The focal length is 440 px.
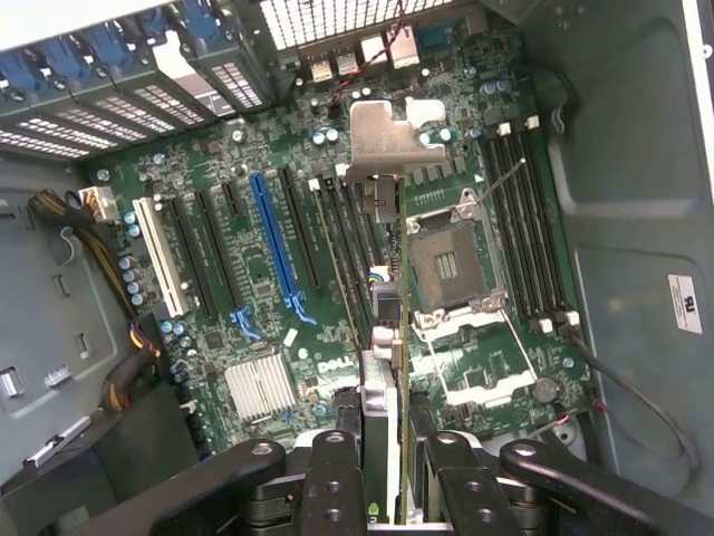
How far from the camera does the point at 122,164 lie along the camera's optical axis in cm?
31.0

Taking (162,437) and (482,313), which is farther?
(482,313)

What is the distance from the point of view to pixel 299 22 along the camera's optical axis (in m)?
0.24

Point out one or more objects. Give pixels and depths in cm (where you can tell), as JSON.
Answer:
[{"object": "CPU socket", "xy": [446, 262], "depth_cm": 32.4}, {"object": "gpu", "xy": [379, 334]}]

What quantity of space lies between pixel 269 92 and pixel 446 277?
17.7 centimetres

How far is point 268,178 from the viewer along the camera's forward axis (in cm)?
31.3

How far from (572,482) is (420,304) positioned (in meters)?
0.24

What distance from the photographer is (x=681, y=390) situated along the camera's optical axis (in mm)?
245

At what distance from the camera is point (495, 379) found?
1.112ft

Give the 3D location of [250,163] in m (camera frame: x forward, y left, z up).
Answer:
(0.313, 0.075, 0.078)

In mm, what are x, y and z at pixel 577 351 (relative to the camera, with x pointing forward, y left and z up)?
(338, -171, -60)

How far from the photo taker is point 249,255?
1.051ft

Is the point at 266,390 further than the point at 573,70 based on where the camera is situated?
Yes

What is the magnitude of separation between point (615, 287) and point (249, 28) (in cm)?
26.7

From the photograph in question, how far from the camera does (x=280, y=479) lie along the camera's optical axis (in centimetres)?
9.8

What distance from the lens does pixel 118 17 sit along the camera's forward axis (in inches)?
6.33

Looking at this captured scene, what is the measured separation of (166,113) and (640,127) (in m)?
0.26

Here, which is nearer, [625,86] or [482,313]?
[625,86]
